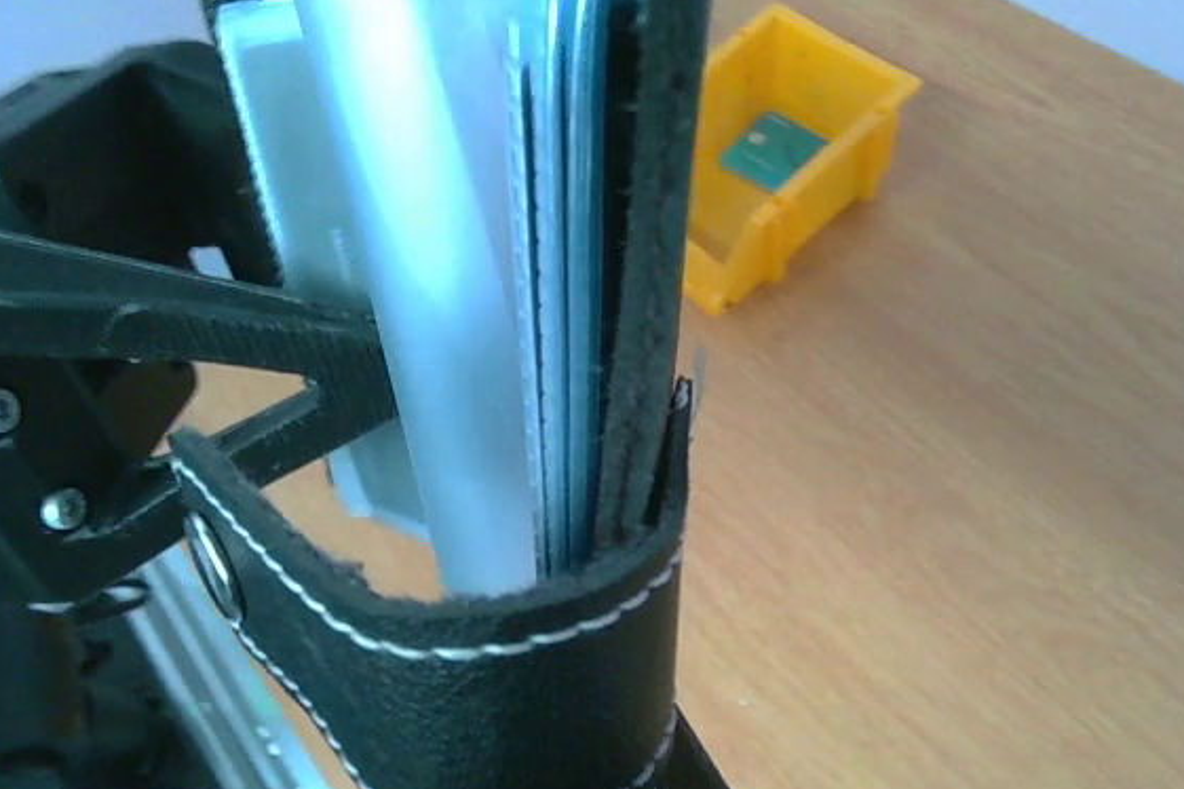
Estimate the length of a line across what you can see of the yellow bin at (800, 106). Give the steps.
Real span ≈ 19.4 cm
Edges: (701, 307), (837, 36)
Span in pixels = sqrt((837 - 701)^2 + (307 - 36)^2) = 303 px
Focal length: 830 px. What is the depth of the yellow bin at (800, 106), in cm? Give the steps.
Depth = focal length * real span / span in pixels = 830 * 19.4 / 303 = 53.1 cm
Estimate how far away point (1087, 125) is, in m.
0.549
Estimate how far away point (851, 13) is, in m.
0.632
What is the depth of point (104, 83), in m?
0.171
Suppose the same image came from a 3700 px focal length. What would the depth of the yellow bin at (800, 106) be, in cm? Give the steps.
Depth = focal length * real span / span in pixels = 3700 * 19.4 / 303 = 236.9 cm
